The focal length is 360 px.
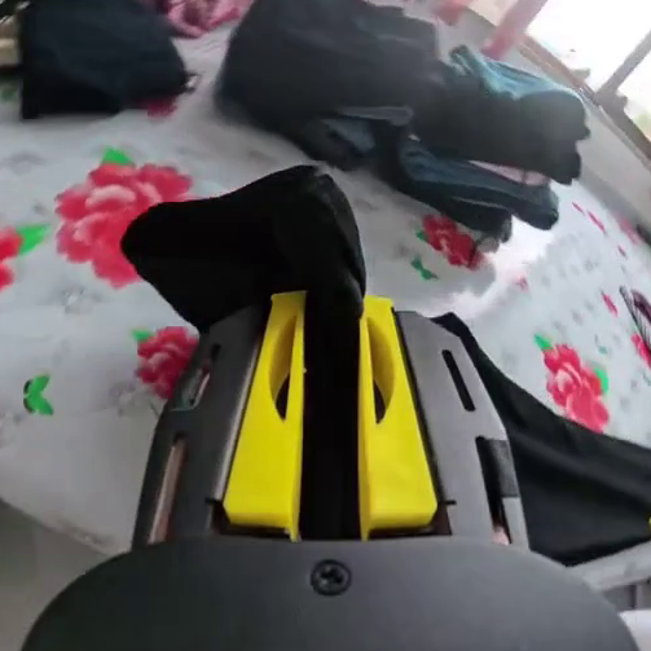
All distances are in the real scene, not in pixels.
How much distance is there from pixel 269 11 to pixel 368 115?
257 millimetres

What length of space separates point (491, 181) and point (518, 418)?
424 millimetres

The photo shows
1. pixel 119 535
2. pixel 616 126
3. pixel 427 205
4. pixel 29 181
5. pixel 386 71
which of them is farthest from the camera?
pixel 616 126

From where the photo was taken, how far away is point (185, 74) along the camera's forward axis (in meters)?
0.49

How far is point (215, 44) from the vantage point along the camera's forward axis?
73.1cm

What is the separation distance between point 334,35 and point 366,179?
0.874ft

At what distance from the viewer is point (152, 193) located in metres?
0.42

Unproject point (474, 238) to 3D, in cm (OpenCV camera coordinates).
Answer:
(30.7, -17.6, 69.8)

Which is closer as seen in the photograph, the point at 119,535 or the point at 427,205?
the point at 119,535

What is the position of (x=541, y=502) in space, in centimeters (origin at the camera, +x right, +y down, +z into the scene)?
(27.6, 23.6, 39.3)

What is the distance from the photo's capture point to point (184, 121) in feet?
1.71

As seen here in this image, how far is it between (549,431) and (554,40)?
2.09 metres

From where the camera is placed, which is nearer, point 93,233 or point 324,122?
point 93,233

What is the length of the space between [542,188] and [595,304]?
0.43 meters

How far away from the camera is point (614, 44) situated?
1.20 m

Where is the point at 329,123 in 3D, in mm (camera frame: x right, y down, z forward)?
(5, -346, 567)

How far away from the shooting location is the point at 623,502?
1.456ft

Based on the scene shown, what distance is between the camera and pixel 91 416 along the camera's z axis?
27.1 cm

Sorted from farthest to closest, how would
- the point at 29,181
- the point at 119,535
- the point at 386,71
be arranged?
the point at 386,71
the point at 29,181
the point at 119,535

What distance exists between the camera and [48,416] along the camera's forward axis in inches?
9.93

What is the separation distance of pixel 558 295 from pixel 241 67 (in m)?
0.81

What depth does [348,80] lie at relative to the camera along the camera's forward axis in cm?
50.2
